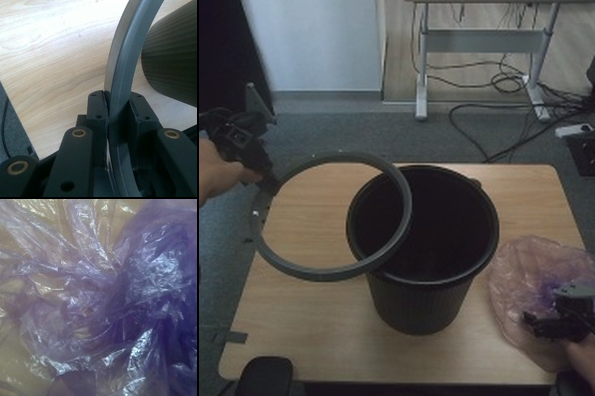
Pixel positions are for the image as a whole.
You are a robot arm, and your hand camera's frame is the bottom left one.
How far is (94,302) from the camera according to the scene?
93 millimetres

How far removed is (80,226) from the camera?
4.35 inches

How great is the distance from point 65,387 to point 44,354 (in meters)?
0.01

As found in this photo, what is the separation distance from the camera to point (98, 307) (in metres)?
0.09

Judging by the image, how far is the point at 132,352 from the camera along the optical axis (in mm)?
77

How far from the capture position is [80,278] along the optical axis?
0.10m

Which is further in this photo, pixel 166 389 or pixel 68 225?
pixel 68 225

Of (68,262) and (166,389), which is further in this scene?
(68,262)

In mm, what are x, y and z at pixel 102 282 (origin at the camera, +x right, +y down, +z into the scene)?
(1, -6, 96)

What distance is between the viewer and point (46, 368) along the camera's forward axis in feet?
0.27

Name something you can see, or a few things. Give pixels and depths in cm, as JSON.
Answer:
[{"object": "purple bag", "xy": [128, 302], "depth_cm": 8.2}]

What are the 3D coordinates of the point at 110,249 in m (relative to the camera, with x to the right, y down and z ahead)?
(0.005, -0.022, 0.108)

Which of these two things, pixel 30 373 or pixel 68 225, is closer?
pixel 30 373

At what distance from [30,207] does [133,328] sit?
9.1cm

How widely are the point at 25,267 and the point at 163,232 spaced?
0.06 meters

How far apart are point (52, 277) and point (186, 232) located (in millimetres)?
54

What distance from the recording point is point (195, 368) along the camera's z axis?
7.6cm

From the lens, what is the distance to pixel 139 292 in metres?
0.08
